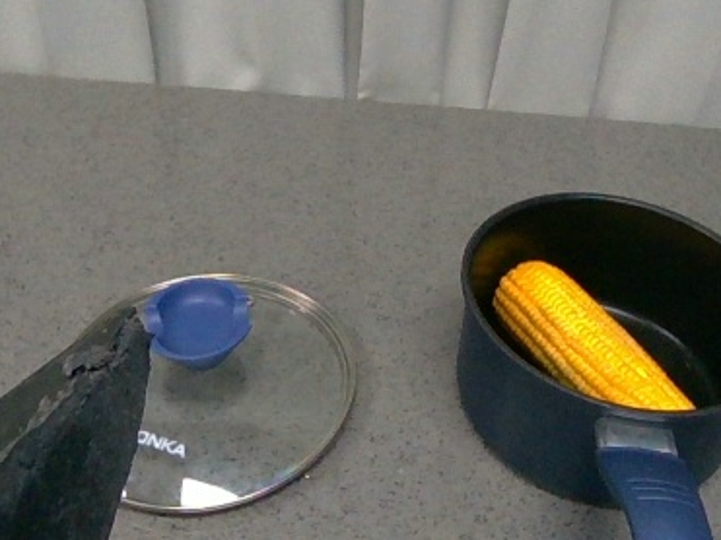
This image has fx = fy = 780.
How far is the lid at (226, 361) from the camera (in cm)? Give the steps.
True span: about 12.2 cm
Edges: (212, 274), (250, 502)
Span in pixels = sqrt((250 - 212)^2 + (502 - 274)^2) = 231 px
Distance from the camera = focal length * true span / span in pixels = 780 * 12.2 / 231 = 41.2 cm
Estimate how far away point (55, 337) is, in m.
0.463
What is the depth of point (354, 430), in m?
0.420
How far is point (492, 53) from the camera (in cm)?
71.6
